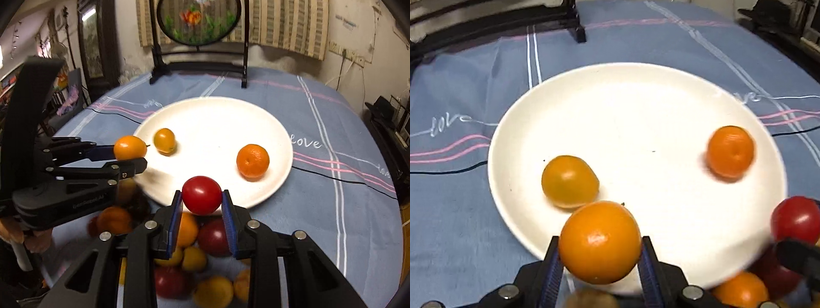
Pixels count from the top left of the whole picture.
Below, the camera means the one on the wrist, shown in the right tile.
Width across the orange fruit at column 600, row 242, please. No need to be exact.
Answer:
around 0.03 metres
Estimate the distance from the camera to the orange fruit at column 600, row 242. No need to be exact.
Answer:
around 0.10 metres
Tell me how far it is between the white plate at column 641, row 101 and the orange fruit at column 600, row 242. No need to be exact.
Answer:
around 0.22 metres
